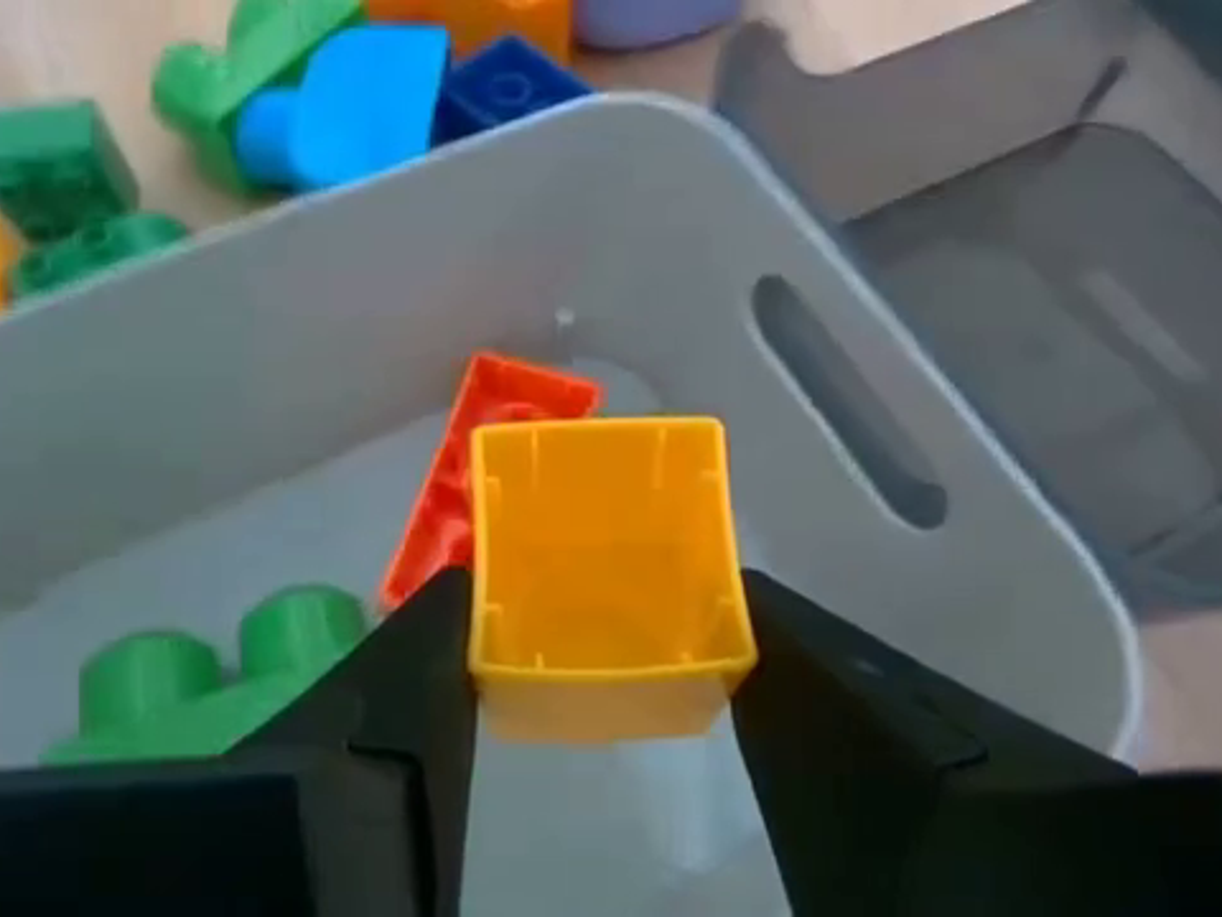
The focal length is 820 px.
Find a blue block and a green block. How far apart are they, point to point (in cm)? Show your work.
Blue block: pixel (327, 131), depth ≈ 21.7 cm
Green block: pixel (115, 240), depth ≈ 21.4 cm
Difference across the image ≈ 6.2 cm
Depth difference = 21.7 − 21.4 = 0.3 cm
Distance = √(difference across the image² + depth difference²) = √(6.2² + 0.3²) = 6.2 cm
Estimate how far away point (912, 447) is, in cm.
13.9
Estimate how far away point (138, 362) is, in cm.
15.2
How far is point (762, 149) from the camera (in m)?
0.189
